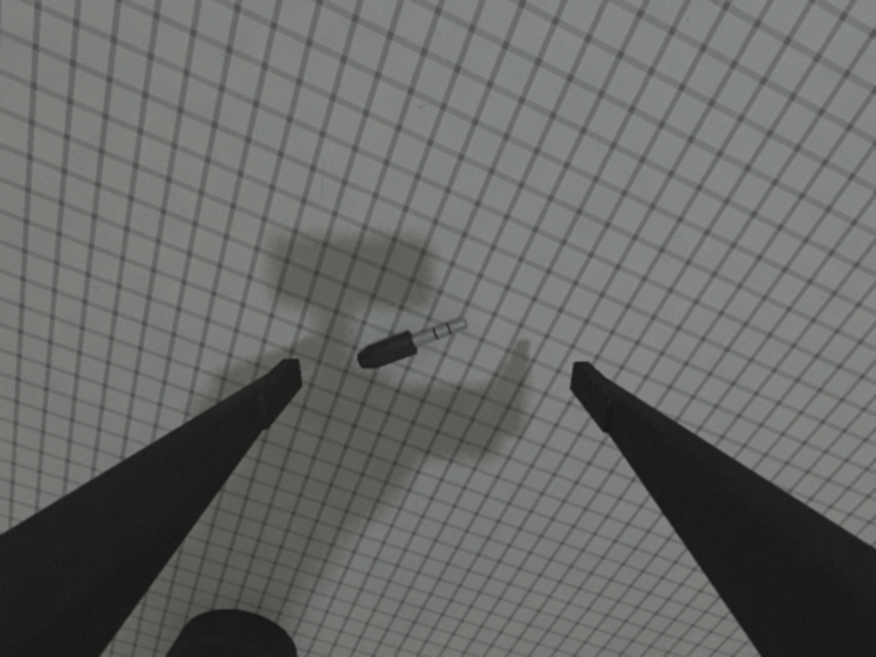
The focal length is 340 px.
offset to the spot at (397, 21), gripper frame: 1.6 cm left, 13.4 cm up, 6.2 cm forward.
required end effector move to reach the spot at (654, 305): 11.4 cm right, 1.1 cm up, 5.9 cm forward.
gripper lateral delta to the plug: 1.6 cm left.
